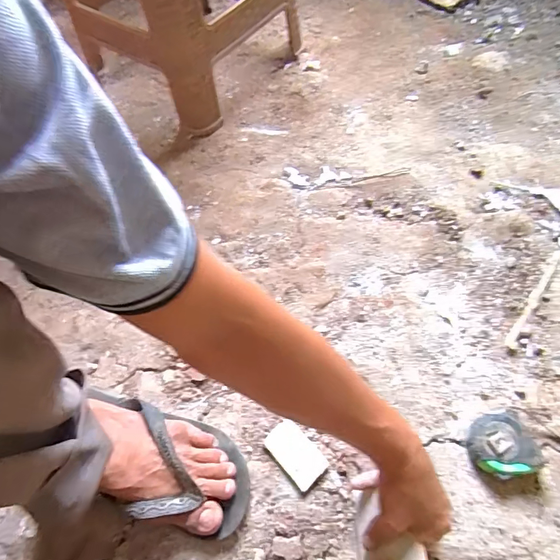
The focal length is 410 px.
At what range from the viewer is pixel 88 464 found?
33.0 centimetres

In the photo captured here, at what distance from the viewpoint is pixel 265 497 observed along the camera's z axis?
0.49m

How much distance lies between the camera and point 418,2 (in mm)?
1058

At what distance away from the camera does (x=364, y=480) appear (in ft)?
1.54

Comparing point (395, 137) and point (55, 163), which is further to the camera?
point (395, 137)

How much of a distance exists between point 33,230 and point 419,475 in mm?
382

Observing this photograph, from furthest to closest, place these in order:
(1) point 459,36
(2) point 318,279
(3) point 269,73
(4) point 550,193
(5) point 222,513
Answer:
(1) point 459,36 → (3) point 269,73 → (4) point 550,193 → (2) point 318,279 → (5) point 222,513

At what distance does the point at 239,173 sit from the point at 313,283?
0.26 m

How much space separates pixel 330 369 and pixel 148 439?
0.27 metres

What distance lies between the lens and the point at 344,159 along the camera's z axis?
29.75 inches

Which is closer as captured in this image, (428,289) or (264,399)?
(264,399)

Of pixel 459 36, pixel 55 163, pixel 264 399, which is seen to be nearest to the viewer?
pixel 55 163

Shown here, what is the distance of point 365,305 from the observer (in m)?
0.62

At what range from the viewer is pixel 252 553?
0.47 meters

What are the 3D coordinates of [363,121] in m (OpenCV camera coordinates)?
(0.168, -0.321, 0.818)

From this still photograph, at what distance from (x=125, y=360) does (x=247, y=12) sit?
0.63m

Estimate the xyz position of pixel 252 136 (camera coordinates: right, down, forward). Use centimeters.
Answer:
(-5.5, -28.3, 79.6)

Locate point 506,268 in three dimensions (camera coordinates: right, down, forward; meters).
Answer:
(0.358, -0.019, 0.647)

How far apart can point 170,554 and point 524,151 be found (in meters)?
0.86

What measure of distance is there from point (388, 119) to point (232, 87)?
34.1 centimetres

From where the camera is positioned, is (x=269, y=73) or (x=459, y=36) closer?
(x=269, y=73)

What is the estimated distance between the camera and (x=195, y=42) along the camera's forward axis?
671 millimetres

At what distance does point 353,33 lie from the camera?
0.97m
